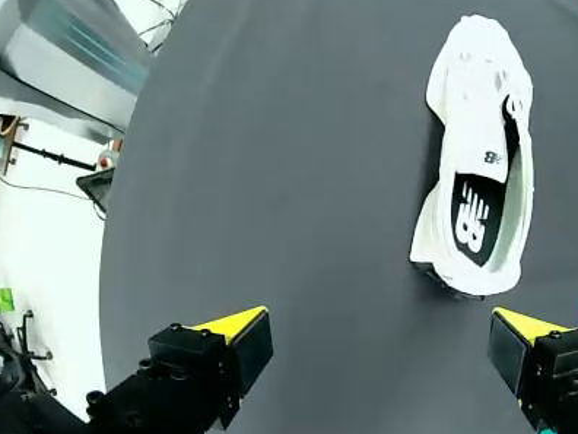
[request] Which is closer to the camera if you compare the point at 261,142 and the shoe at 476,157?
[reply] shoe at 476,157
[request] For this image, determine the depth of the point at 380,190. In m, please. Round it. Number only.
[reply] 0.30
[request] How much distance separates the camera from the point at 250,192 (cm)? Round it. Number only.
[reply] 34
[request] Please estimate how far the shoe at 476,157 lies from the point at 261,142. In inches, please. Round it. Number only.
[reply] 9
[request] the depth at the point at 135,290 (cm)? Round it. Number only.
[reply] 39
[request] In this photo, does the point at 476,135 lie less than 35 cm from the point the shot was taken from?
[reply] Yes
